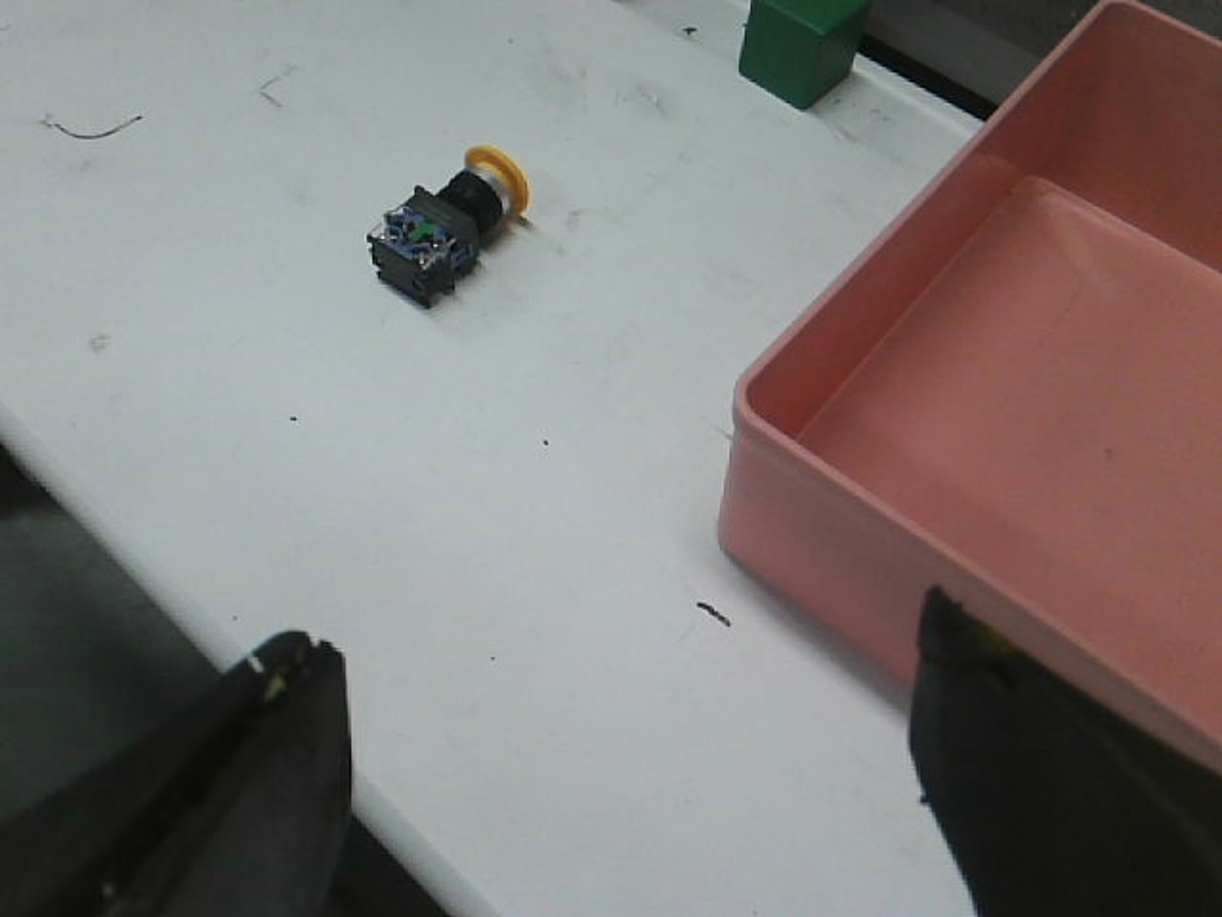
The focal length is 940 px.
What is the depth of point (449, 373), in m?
0.42
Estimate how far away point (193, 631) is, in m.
0.35
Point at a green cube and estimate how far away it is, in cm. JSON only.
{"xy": [799, 46], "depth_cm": 50.7}
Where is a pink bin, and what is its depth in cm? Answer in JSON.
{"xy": [986, 419], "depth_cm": 42.1}
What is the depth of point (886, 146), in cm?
52.2
